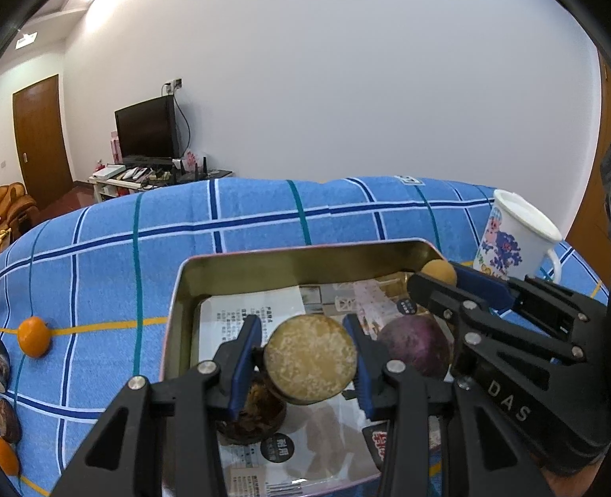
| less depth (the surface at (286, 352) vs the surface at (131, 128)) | the surface at (286, 352) |
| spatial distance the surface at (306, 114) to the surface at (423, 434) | 128 cm |
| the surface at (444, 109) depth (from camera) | 83 cm |
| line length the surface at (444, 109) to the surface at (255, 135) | 100 cm |
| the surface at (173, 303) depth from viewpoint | 12 cm |
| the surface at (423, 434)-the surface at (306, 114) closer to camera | the surface at (423, 434) |
